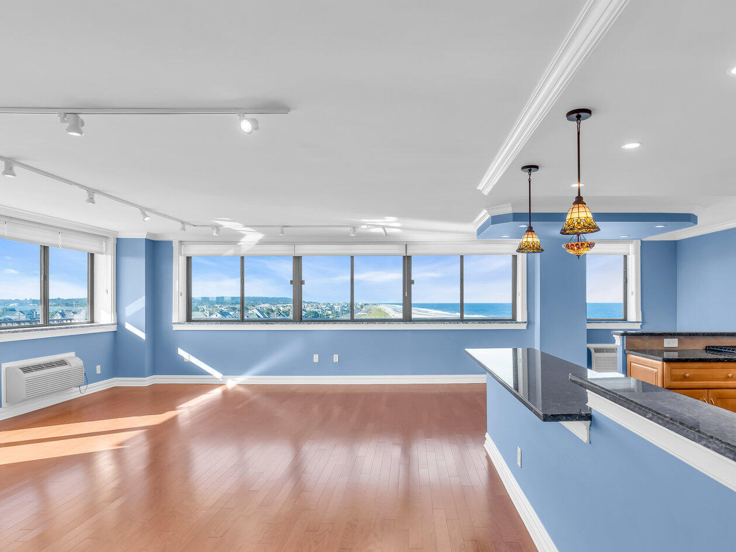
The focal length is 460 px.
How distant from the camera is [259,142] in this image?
314 cm

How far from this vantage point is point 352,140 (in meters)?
3.02

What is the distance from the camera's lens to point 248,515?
2812 mm

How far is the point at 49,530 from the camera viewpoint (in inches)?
108

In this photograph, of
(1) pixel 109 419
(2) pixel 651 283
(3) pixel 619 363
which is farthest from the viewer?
(2) pixel 651 283

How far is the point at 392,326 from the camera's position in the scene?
6.97 m

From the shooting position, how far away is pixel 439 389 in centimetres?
639

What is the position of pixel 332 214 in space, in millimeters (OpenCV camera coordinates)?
(-379, -688, 5423)

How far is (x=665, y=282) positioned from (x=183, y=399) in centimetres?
707

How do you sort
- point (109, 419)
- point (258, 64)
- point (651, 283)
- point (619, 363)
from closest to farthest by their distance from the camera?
point (258, 64), point (619, 363), point (109, 419), point (651, 283)

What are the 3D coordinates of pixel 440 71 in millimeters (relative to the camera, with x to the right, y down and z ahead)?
(337, -917, 2121)

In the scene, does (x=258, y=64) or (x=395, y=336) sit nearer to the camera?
(x=258, y=64)

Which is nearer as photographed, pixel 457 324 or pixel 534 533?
pixel 534 533

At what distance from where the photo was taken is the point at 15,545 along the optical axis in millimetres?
2581

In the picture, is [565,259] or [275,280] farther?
[275,280]

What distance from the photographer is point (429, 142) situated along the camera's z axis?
301 centimetres

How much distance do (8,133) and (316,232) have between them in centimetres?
390

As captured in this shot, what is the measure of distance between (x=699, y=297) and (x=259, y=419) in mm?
5979

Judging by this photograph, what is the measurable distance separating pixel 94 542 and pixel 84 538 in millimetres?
94

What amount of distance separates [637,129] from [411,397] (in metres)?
4.31

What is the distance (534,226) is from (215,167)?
334 centimetres

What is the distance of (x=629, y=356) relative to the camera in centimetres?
403

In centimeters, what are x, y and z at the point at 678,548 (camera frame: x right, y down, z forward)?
(81, 71, 110)
